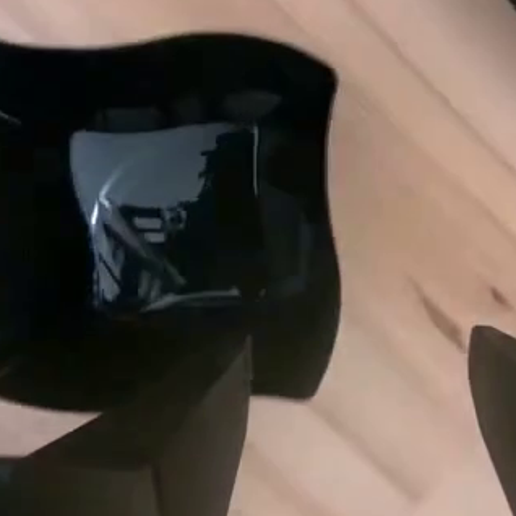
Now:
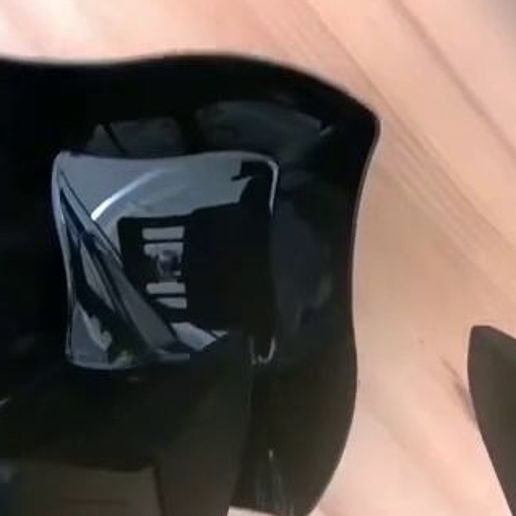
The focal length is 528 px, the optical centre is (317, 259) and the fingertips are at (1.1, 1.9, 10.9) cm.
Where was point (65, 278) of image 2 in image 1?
[90, 243]
